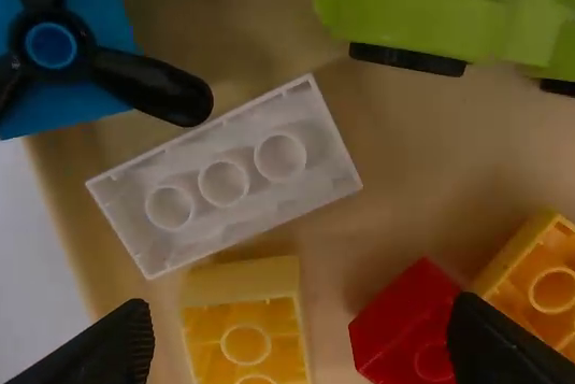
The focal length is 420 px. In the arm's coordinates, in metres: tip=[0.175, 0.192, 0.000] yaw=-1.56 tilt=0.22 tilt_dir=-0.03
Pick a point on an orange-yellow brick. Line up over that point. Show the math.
Orange-yellow brick: at (568, 293)
Where the gripper would land: (298, 272)
Offset right in the image ≈ 0.073 m
Offset up in the image ≈ -0.004 m
Image right, in the arm's axes = (cos(yaw), sin(yaw)) = (cos(-1.56), sin(-1.56)) = (0.011, -1.000)
Image up, in the arm's axes = (-sin(yaw), cos(yaw)) = (1.000, 0.011)
Move = offset right · image right + offset up · image up = 0.073 · (0.011, -1.000) + (-0.004) · (1.000, 0.011) = (-0.003, -0.073) m
Target = tip + move = (0.175, 0.192) + (-0.003, -0.073) = (0.172, 0.119) m
Distance to move = √((-0.003)² + (-0.073)²) = 0.073 m
Already lined up (within 0.02 m)? 0.073 ≥ 0.02, so no
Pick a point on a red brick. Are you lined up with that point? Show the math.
Red brick: at (412, 330)
Where the gripper would land: (298, 272)
Offset right in the image ≈ 0.030 m
Offset up in the image ≈ -0.013 m
Image right, in the arm's axes = (cos(yaw), sin(yaw)) = (cos(-1.56), sin(-1.56)) = (0.011, -1.000)
Image up, in the arm's axes = (-sin(yaw), cos(yaw)) = (1.000, 0.011)
Move = offset right · image right + offset up · image up = 0.030 · (0.011, -1.000) + (-0.013) · (1.000, 0.011) = (-0.013, -0.030) m
Target = tip + move = (0.175, 0.192) + (-0.013, -0.030) = (0.162, 0.162) m
Distance to move = √((-0.013)² + (-0.030)²) = 0.033 m
Lined up (within 0.02 m)? 0.033 ≥ 0.02, so no
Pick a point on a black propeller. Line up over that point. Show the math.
Black propeller: at (52, 45)
Where the gripper would land: (298, 272)
Offset right in the image ≈ -0.052 m
Offset up in the image ≈ 0.061 m
Image right, in the arm's axes = (cos(yaw), sin(yaw)) = (cos(-1.56), sin(-1.56)) = (0.011, -1.000)
Image up, in the arm's axes = (-sin(yaw), cos(yaw)) = (1.000, 0.011)
Move = offset right · image right + offset up · image up = -0.052 · (0.011, -1.000) + 0.061 · (1.000, 0.011) = (0.060, 0.053) m
Target = tip + move = (0.175, 0.192) + (0.060, 0.053) = (0.235, 0.245) m
Distance to move = √(0.060² + 0.053²) = 0.080 m
Already lined up (within 0.02 m)? 0.080 ≥ 0.02, so no
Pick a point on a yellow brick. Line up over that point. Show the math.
Yellow brick: at (249, 353)
Where the gripper would land: (298, 272)
Offset right in the image ≈ -0.014 m
Offset up in the image ≈ -0.023 m
Image right, in the arm's axes = (cos(yaw), sin(yaw)) = (cos(-1.56), sin(-1.56)) = (0.011, -1.000)
Image up, in the arm's axes = (-sin(yaw), cos(yaw)) = (1.000, 0.011)
Move = offset right · image right + offset up · image up = -0.014 · (0.011, -1.000) + (-0.023) · (1.000, 0.011) = (-0.023, 0.014) m
Target = tip + move = (0.175, 0.192) + (-0.023, 0.014) = (0.152, 0.206) m
Distance to move = √((-0.023)² + 0.014²) = 0.027 m
Already lined up (within 0.02 m)? 0.027 ≥ 0.02, so no
